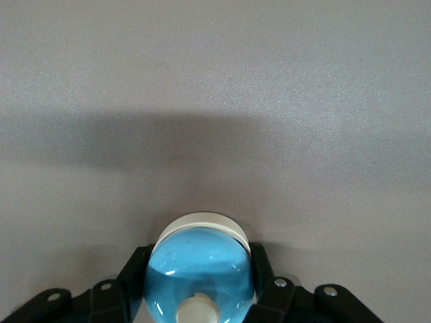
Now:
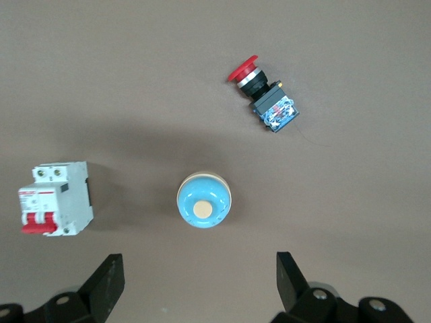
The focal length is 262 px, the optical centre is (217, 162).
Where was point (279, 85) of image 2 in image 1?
out of view
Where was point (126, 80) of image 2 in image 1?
[398, 223]
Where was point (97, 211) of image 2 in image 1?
out of view
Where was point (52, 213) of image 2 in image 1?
out of view
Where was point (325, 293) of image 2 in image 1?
on the gripper
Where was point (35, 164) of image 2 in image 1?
out of view
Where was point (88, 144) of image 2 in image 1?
out of view
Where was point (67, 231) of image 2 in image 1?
out of view
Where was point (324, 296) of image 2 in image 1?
on the gripper
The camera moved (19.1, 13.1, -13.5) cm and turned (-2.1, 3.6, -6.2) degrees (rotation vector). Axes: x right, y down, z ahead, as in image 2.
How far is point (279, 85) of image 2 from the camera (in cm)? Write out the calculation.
In image 1: out of view, so can't triangulate
Depth by eye ≈ 26.6 cm
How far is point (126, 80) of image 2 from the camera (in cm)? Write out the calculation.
In image 1: (398, 223)
Lens distortion: small
Corrected for the turn = (398, 223) rotated by (2.1, -3.6, 6.2) degrees = (367, 228)
Disparity in x = 367 − 126 = 241 px
Pixels from centre = 367 − 217 = 150 px
Depth = (focal length × move right − pixels from centre × move ahead) ÷ disparity = (262 × 19.1 − 150 × (-13.5)) ÷ 241 = (5004.2 − (-2025)) ÷ 241 = 7029.2 ÷ 241 = 29.2 cm
